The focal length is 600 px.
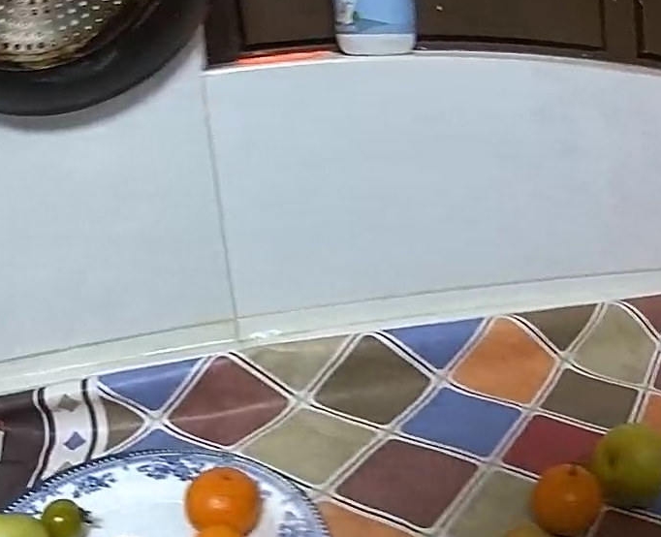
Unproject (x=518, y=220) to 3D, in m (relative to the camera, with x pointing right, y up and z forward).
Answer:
(0.153, 0.044, 0.473)

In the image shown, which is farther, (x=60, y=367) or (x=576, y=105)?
(x=576, y=105)

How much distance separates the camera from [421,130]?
43.5cm

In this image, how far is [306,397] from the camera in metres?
0.437

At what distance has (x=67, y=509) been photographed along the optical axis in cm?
29.8

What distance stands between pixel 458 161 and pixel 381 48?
0.103m

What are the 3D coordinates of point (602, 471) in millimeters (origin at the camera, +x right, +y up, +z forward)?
(160, -110, 306)

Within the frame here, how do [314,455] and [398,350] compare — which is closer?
[314,455]

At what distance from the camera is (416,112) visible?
430 millimetres

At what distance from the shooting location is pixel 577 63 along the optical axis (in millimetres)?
448

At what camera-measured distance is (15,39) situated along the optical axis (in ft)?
1.043

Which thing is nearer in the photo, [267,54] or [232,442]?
[232,442]

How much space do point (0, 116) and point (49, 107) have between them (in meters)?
0.043

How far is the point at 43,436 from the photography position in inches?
15.90

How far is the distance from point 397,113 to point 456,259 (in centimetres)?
12.5

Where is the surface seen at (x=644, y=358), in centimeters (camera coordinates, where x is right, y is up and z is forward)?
(27.8, -6.6, 47.2)

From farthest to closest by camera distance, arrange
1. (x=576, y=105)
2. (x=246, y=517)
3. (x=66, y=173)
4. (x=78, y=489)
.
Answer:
1. (x=576, y=105)
2. (x=66, y=173)
3. (x=78, y=489)
4. (x=246, y=517)

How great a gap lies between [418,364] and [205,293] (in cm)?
16.9

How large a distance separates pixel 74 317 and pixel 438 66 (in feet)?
1.083

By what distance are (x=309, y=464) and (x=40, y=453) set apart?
0.205m

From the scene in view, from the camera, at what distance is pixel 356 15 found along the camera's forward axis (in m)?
0.413

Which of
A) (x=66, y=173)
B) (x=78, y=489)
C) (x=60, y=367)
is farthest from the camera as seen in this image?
(x=60, y=367)

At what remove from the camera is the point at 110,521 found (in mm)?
315
